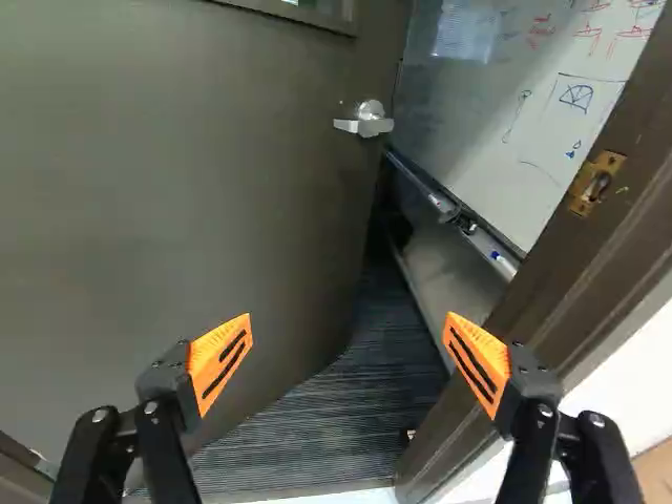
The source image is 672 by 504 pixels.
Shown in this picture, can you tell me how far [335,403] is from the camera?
103.0 cm

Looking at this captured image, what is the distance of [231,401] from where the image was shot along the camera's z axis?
2.701 ft

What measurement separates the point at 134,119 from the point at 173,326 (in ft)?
1.33

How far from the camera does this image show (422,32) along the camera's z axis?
55.36 inches

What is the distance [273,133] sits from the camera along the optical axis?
48.6 cm

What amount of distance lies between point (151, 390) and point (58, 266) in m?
0.45

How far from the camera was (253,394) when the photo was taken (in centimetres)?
88.5

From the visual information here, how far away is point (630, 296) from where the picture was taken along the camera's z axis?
230 millimetres

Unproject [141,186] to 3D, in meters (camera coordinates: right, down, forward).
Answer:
(-0.320, -0.119, 0.389)

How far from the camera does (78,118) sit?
307mm

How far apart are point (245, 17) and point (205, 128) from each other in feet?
0.57

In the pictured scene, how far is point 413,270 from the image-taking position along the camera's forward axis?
1.72m

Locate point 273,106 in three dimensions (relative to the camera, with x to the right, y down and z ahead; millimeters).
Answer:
(-133, -289, 462)

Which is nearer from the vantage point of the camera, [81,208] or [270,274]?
[81,208]

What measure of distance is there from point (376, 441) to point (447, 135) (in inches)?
51.98

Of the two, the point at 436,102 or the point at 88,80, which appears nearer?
the point at 88,80

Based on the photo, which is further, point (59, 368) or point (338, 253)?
point (338, 253)

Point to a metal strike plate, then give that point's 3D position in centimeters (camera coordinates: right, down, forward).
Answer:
[597,184], at (27.2, -8.4, 26.2)

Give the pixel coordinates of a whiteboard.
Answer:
(492, 135)
